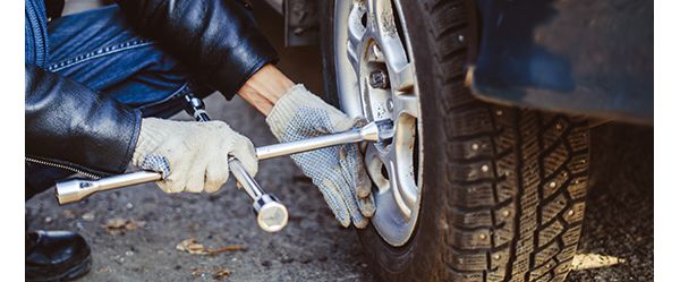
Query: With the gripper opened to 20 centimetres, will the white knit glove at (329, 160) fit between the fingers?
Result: yes
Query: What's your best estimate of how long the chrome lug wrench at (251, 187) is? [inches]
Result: about 14 inches
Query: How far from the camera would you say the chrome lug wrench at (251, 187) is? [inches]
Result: about 57 inches
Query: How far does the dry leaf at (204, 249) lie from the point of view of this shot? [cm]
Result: about 189 centimetres
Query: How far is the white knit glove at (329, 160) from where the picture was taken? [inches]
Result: about 65 inches
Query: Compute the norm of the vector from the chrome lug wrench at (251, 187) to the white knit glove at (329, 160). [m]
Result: about 0.22 metres
